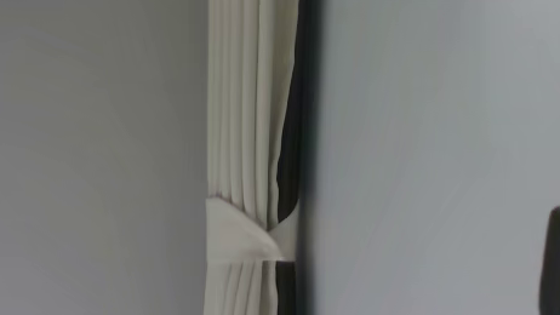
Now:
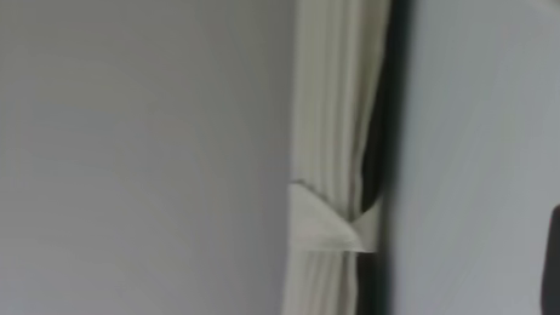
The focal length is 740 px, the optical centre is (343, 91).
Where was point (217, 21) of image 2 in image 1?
[126, 41]
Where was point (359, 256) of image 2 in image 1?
[278, 265]
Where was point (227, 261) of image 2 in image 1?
[142, 285]
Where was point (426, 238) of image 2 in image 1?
[343, 236]
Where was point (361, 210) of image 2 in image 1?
[279, 219]
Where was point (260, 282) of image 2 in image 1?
[177, 306]
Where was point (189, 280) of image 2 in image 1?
[102, 308]
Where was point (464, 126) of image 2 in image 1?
[376, 120]
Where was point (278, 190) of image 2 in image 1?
[193, 210]
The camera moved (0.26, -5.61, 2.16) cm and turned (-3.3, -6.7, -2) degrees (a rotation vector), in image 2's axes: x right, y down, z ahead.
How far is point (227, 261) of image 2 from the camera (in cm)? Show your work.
In image 1: (142, 285)
Lens distortion: small
With the camera's turn undone = (142, 285) rotated by (3.3, 6.7, 2) degrees = (229, 231)
Parallax in y = 231 - 261 = -30 px
Pixels from centre = 231 - 91 = 140 px
Depth = (focal length * move down - pixels from centre * move ahead) / parallax = (740 * (-5.61) - 140 * 2.16) / (-30) = (-4151.4 - 302.4) / (-30) = -4453.8 / (-30) = 148.5 cm
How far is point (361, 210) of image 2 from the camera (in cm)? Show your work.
In image 1: (279, 219)
Lens distortion: small
With the camera's turn undone = (279, 219) rotated by (3.3, 6.7, 2) degrees = (362, 174)
Parallax in y = 174 - 210 = -36 px
Pixels from centre = 174 - 91 = 83 px
Depth = (focal length * move down - pixels from centre * move ahead) / parallax = (740 * (-5.61) - 83 * 2.16) / (-36) = (-4151.4 - 179.28) / (-36) = -4330.68 / (-36) = 120.3 cm
